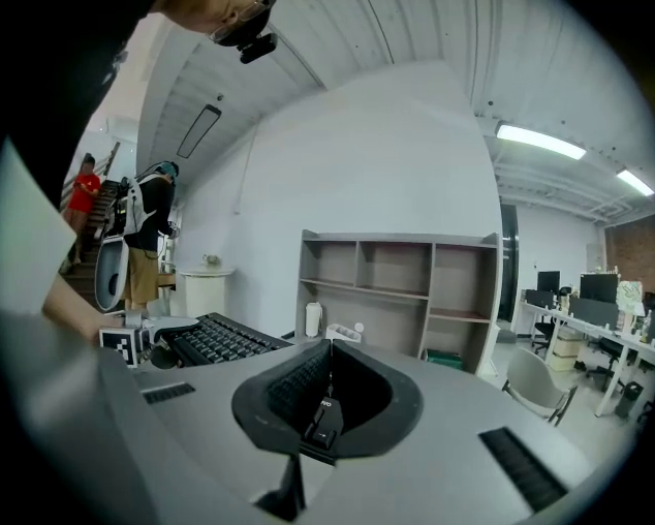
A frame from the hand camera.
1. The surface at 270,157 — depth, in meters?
1.258
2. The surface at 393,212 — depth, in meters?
0.714
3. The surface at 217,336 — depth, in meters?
0.209
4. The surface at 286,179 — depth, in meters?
1.109
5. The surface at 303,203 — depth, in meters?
1.006
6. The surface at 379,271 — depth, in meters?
0.736
